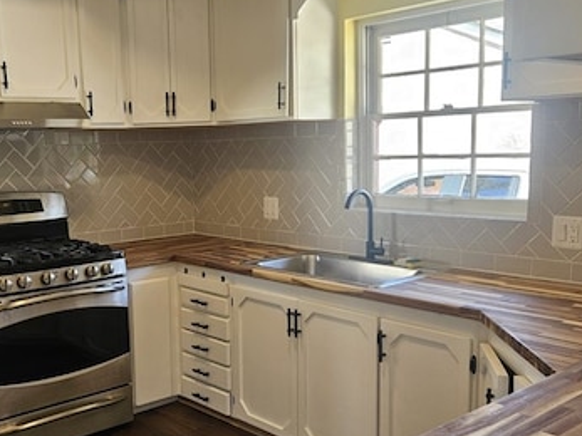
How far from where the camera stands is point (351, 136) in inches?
138

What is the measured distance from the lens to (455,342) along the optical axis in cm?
243

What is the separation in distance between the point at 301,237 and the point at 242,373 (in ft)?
2.62

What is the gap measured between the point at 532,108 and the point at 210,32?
5.50 feet

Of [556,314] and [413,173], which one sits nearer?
[556,314]

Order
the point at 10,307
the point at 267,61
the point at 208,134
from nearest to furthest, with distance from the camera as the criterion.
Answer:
the point at 10,307
the point at 267,61
the point at 208,134

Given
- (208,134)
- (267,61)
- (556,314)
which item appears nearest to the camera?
(556,314)

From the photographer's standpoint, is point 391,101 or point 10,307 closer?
point 10,307

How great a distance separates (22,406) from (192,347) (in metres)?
0.91

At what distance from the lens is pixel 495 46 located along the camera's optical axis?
3057mm

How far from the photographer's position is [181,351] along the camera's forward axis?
360cm

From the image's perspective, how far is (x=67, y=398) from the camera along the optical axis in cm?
312

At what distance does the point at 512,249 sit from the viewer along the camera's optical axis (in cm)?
289

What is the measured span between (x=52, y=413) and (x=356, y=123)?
200 cm

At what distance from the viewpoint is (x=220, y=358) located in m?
3.38

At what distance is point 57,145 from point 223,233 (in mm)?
1083

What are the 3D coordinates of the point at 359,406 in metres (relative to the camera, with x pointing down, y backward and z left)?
(0.74, -2.77, -0.27)

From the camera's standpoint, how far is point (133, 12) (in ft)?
11.8

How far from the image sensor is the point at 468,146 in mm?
3171

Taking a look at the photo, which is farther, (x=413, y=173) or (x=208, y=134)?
(x=208, y=134)

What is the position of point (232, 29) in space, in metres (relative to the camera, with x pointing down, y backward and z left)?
(-0.95, -3.57, 0.30)

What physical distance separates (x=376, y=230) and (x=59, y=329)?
5.07 ft

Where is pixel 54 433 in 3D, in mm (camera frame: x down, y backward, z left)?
(992, -3076, 1085)
